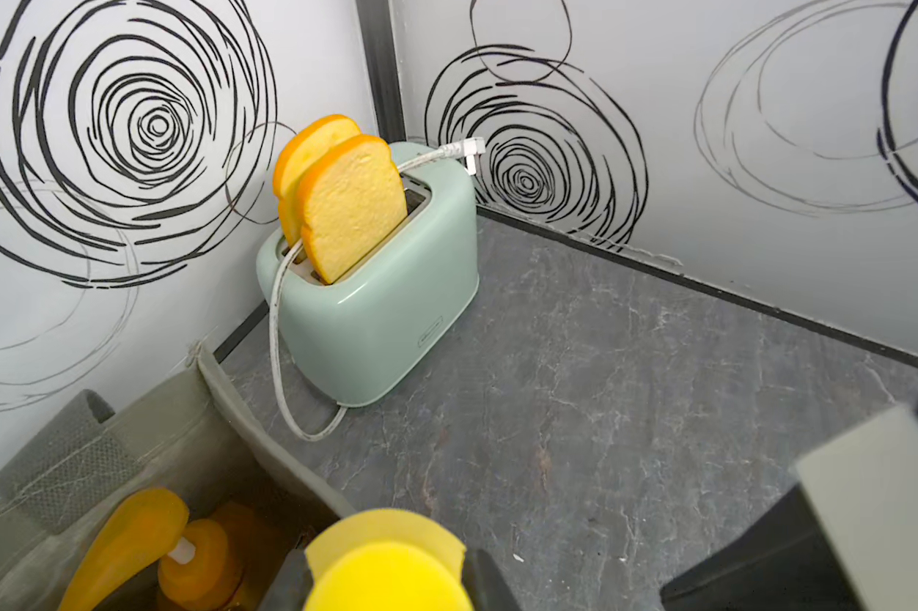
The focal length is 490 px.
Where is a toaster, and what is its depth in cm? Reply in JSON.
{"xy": [364, 326], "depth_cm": 43.1}
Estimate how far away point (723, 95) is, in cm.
46.2
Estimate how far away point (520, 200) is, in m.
0.70
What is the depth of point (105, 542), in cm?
19.9
